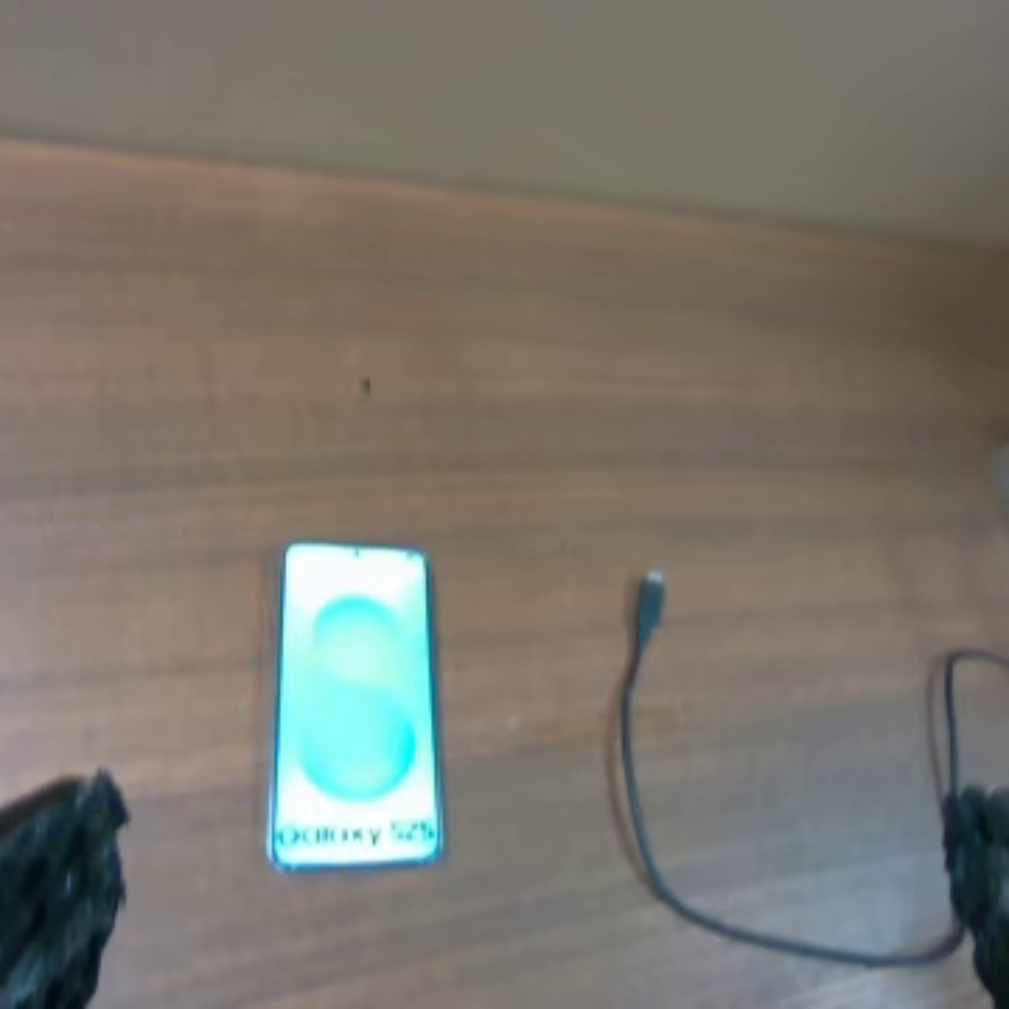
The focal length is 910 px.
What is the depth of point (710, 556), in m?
0.516
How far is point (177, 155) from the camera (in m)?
0.544
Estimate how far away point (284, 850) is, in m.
0.360
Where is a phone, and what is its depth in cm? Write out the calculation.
Location: (354, 772)
Endpoints: (354, 545), (354, 864)
Apparent span = 864 - 545 = 319 px
Actual span ≈ 14.5 cm
Depth = focal length × actual span / apparent span = 910 × 14.5 / 319 = 41.4 cm
